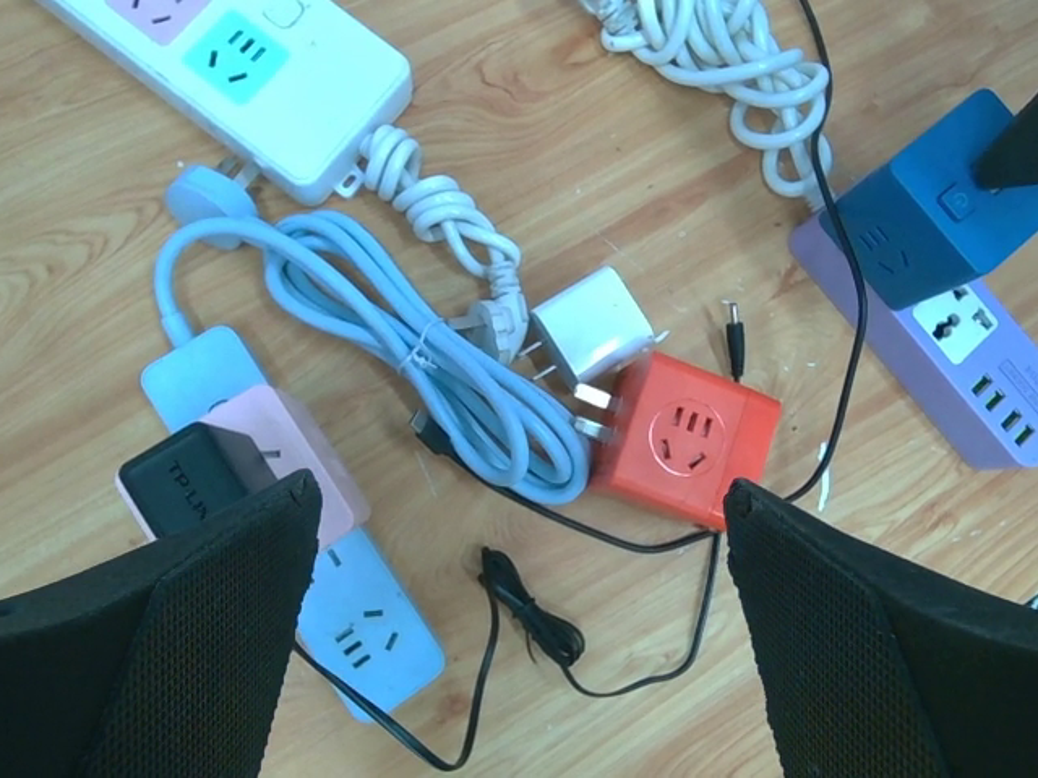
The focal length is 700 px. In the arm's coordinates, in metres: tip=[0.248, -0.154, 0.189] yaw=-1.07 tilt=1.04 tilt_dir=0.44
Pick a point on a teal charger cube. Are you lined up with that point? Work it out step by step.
Teal charger cube: at (936, 227)
Going straight down, the gripper lands at: (477, 499)
Offset right in the image ≈ 0.170 m
Offset up in the image ≈ 0.107 m
Image right, in the arm's axes = (cos(yaw), sin(yaw)) = (cos(-1.07), sin(-1.07)) = (0.480, -0.877)
Image up, in the arm's axes = (-sin(yaw), cos(yaw)) = (0.877, 0.480)
Move = offset right × image right + offset up × image up = 0.170 × (0.480, -0.877) + 0.107 × (0.877, 0.480) = (0.175, -0.098) m
Target = tip + move = (0.248, -0.154) + (0.175, -0.098) = (0.423, -0.252) m
Distance to move = √(0.175² + (-0.098)²) = 0.201 m
Lined up (within 0.02 m)? 0.201 ≥ 0.02, so no
